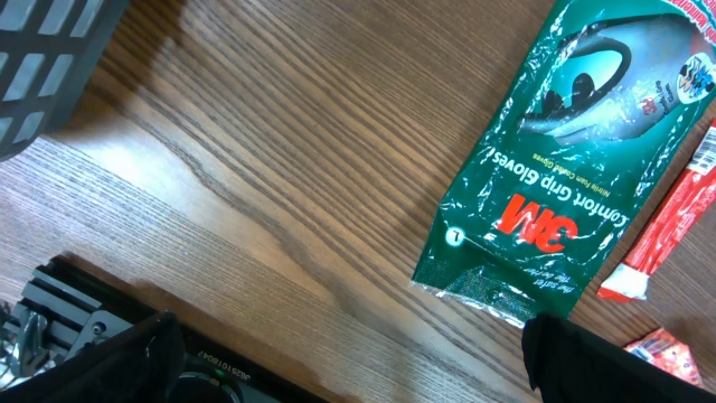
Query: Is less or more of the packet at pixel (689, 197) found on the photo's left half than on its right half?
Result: less
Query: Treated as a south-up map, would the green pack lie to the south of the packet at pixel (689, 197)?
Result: yes
